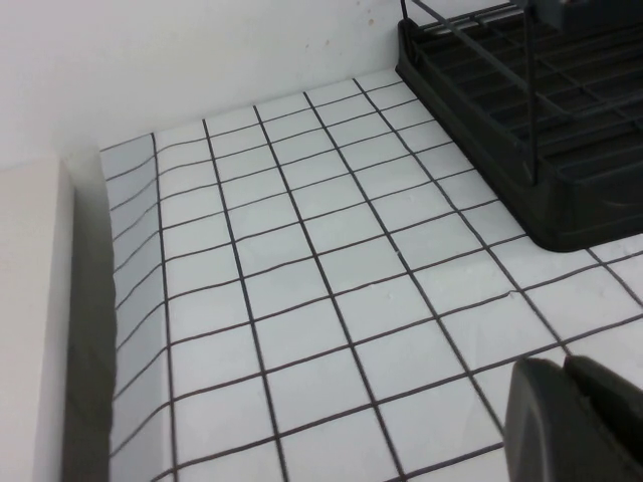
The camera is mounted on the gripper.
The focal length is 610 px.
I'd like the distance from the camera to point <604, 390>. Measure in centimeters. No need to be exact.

It's about 10 cm away.

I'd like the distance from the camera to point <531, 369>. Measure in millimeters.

Depth: 107 mm.

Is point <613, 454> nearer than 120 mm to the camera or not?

Yes.

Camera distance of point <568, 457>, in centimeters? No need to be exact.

8 cm or so.

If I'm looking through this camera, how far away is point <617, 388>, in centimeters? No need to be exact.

That's 10 cm.

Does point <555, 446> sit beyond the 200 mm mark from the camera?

No.

